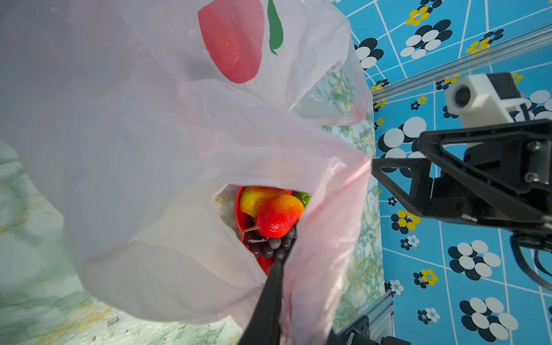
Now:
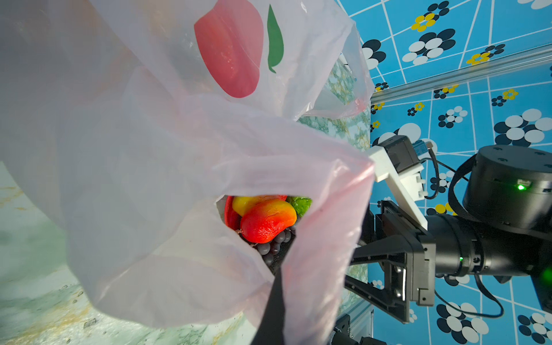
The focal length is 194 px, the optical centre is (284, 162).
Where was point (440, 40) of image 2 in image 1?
[436, 32]
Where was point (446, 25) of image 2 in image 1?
[441, 16]
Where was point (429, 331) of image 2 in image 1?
[453, 330]
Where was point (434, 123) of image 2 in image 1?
[439, 114]
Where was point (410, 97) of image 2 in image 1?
[412, 92]
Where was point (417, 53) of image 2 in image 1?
[414, 46]
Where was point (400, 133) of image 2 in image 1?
[405, 127]
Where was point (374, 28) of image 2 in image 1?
[369, 27]
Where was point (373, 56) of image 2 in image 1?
[370, 54]
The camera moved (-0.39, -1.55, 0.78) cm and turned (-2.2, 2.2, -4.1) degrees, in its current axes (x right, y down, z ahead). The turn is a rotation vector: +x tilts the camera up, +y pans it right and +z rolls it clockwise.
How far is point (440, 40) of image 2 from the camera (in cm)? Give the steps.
In image 1: (436, 32)
Lens distortion: small, but non-square pixels can throw off triangulation
Estimated depth ≈ 56.4 cm
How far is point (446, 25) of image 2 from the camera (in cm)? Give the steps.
In image 1: (441, 16)
Lens distortion: small, but non-square pixels can throw off triangulation
Estimated depth ≈ 51.6 cm
